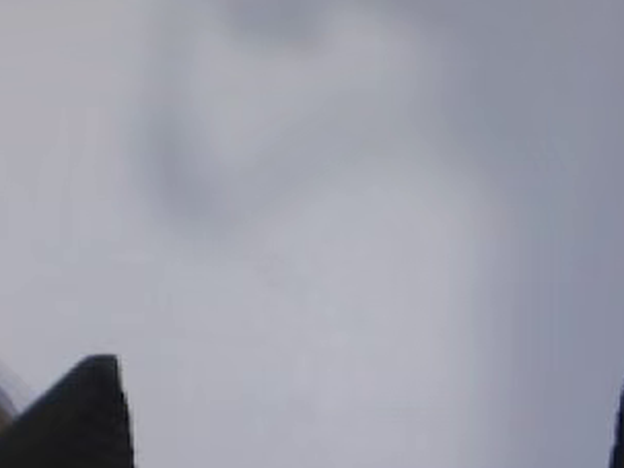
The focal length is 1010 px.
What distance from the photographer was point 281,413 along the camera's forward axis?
0.902 ft

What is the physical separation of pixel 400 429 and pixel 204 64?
109 mm

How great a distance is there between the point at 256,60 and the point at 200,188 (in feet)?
0.119

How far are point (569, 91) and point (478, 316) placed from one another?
2.47 inches

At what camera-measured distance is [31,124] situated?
263mm

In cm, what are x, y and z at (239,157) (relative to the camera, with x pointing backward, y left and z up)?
(-26.0, 1.8, 2.0)

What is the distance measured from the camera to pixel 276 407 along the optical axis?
0.901 feet

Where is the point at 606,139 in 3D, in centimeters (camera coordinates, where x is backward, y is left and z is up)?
(-25.0, -7.4, 2.4)

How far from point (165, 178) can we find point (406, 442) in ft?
0.311

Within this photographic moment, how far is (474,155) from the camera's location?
10.00 inches

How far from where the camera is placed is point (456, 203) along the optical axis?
0.844 feet

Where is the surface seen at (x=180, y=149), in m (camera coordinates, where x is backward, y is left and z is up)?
(-0.261, 0.034, 0.022)

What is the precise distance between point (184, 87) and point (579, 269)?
0.112 m

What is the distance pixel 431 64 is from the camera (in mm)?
250

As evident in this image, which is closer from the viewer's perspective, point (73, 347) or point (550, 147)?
point (550, 147)

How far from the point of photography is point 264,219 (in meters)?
0.263

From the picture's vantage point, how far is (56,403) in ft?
0.348

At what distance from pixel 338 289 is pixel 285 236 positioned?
0.065 feet

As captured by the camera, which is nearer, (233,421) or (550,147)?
(550,147)

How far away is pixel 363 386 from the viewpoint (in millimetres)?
271
